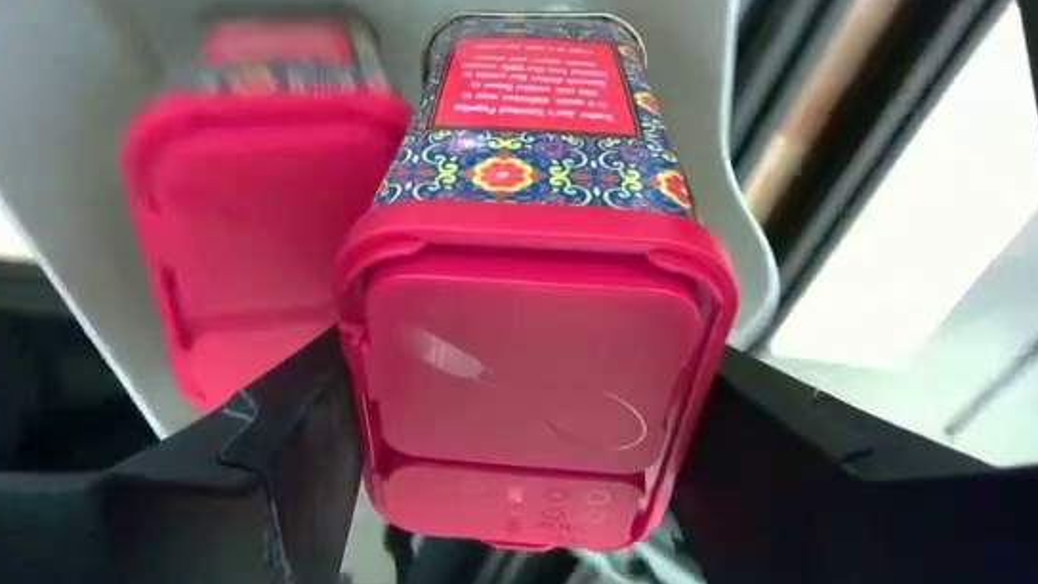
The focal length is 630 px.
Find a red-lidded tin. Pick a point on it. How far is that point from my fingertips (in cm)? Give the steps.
Where the fingertips would meet: pixel (523, 348), depth ≈ 10.9 cm
Red-lidded tin: pixel (539, 289), depth ≈ 7.1 cm
Forward = object depth - fingertip depth = 7.1 - 10.9 = -3.8 cm
Right of the fingertips ≈ -0.2 cm
Down from the fingertips ≈ -1.3 cm
Straight-line distance = √(forward² + right² + down²) = √((-3.8)² + (-0.2)² + (-1.3)²) = 4.0 cm
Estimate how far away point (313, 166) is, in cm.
11.0
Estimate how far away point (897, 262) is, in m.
0.26
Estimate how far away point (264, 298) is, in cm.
12.4
